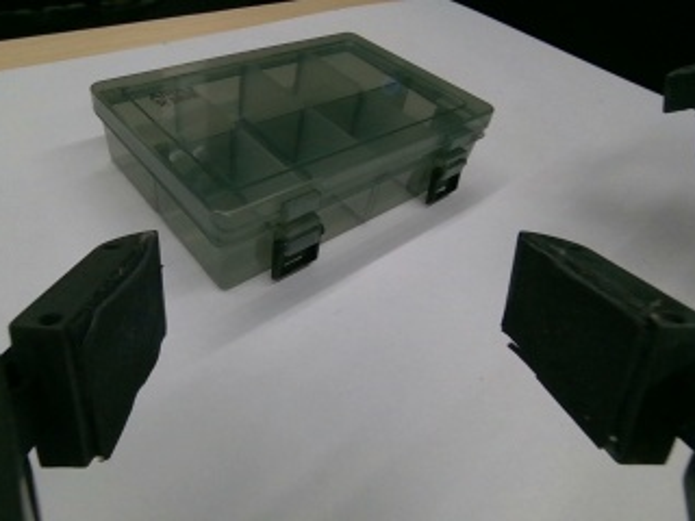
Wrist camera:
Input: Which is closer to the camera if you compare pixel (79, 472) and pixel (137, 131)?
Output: pixel (79, 472)
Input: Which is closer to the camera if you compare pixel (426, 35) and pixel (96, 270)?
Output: pixel (96, 270)
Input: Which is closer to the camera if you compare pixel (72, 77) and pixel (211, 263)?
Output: pixel (211, 263)
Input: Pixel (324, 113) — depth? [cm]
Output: 29.0 centimetres
